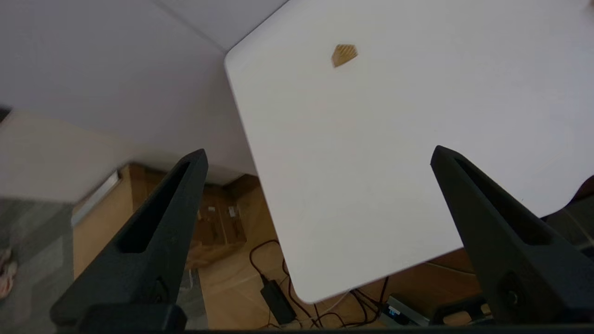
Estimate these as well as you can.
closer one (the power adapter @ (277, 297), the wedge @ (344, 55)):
The wedge
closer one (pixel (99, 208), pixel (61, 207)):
Pixel (99, 208)
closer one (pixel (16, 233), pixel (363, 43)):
Pixel (363, 43)
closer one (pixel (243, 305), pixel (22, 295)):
Pixel (243, 305)
